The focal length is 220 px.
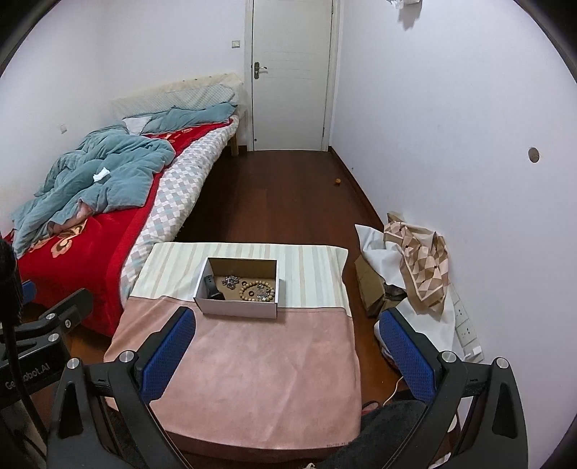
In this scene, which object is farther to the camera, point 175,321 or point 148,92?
point 148,92

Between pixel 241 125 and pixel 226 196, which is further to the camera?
pixel 241 125

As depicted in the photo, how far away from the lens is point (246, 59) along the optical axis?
5.302 feet

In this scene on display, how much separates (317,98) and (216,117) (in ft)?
3.608

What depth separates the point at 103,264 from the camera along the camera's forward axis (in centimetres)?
49.7

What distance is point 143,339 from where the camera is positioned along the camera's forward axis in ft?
1.368

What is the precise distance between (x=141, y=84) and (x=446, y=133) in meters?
2.764

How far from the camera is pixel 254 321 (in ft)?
1.596

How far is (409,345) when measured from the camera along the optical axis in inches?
3.03

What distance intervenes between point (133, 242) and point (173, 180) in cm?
41.8

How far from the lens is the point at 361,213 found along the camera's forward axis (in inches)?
62.48

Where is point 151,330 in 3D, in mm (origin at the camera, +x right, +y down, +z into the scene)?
(-325, 205, 437)

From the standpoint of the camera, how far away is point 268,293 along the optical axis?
0.541 metres

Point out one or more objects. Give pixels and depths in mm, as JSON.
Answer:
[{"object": "pink cloth", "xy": [260, 379], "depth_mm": 389}, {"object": "box", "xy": [238, 307], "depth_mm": 461}, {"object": "patterned scarf", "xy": [420, 260], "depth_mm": 805}]

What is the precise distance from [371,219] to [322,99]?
4.870 ft

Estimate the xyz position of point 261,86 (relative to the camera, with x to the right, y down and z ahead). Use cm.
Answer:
(-25.8, -164.3, 185.8)

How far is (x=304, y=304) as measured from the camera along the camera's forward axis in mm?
526

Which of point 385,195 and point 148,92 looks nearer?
point 385,195
